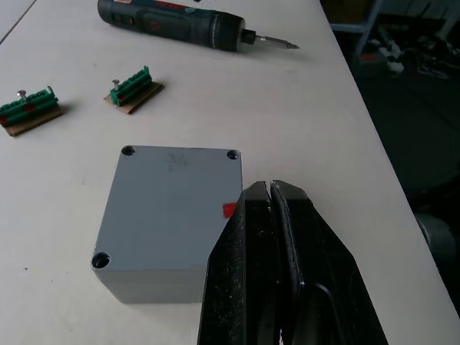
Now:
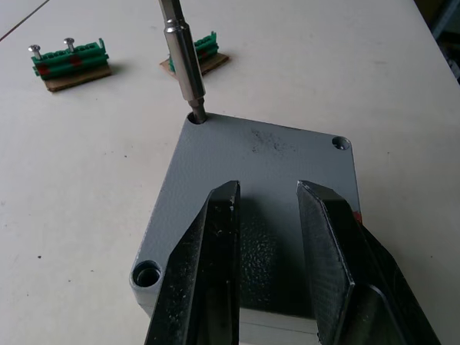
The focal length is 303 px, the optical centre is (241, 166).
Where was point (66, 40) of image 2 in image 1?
[19, 92]
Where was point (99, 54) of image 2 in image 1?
[49, 99]
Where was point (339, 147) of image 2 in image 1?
[233, 157]
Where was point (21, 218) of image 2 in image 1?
[5, 243]
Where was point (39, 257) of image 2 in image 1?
[25, 269]
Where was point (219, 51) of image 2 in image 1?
[153, 80]
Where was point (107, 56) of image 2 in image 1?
[56, 99]
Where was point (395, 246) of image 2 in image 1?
hidden
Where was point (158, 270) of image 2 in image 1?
[108, 257]
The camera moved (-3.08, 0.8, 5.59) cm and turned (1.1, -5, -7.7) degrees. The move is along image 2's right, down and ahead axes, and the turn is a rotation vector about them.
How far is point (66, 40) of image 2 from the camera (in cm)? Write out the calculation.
Same point in image 1: (19, 92)
Lens distortion: small
Corrected for the turn = (19, 92) rotated by (-1.1, 5, 7.7) degrees = (69, 76)
Shift in y = 76 - 40 = 36 px
Pixels from centre = 76 - 166 = -90 px
Depth = (focal length * move down - pixels from centre * move ahead) / shift = (303 * 0.8 - (-90) * 5.59) / 36 = (242.4 - (-503.1)) / 36 = 745.5 / 36 = 20.7 cm
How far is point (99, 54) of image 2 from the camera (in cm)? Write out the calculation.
Same point in image 1: (49, 99)
Lens distortion: small
Corrected for the turn = (49, 99) rotated by (-1.1, 5, 7.7) degrees = (94, 86)
Shift in y = 86 - 54 = 32 px
Pixels from centre = 86 - 166 = -80 px
Depth = (focal length * move down - pixels from centre * move ahead) / shift = (303 * 0.8 - (-80) * 5.59) / 32 = (242.4 - (-447.2)) / 32 = 689.6 / 32 = 21.6 cm
